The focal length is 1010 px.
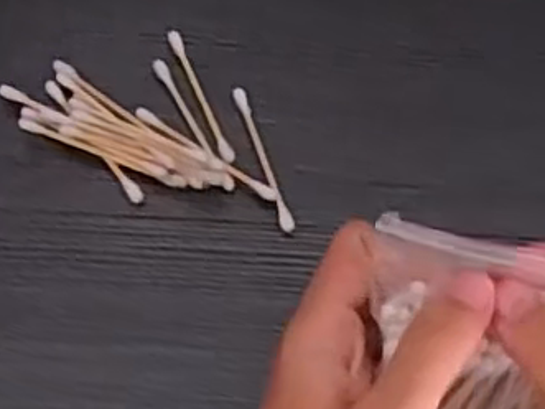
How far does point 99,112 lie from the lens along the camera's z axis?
1.357 ft

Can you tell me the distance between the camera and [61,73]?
42.1cm

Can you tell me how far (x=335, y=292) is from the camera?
0.30m

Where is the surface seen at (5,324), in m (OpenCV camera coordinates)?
(-0.103, 0.046, 0.383)

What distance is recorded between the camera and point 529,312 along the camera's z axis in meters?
0.28

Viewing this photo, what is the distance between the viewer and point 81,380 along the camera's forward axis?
384mm

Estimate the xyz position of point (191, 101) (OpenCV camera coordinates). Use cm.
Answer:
(-3.4, -4.3, 42.3)

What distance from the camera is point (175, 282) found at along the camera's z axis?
1.292 ft

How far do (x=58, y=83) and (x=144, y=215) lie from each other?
2.80 inches

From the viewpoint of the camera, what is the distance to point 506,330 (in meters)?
0.28

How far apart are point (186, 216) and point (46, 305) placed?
65 millimetres

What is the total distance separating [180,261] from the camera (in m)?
0.40

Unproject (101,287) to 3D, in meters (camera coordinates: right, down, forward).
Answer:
(-0.067, 0.032, 0.390)

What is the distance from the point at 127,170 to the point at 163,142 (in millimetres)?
19

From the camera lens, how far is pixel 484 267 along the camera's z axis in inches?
11.51
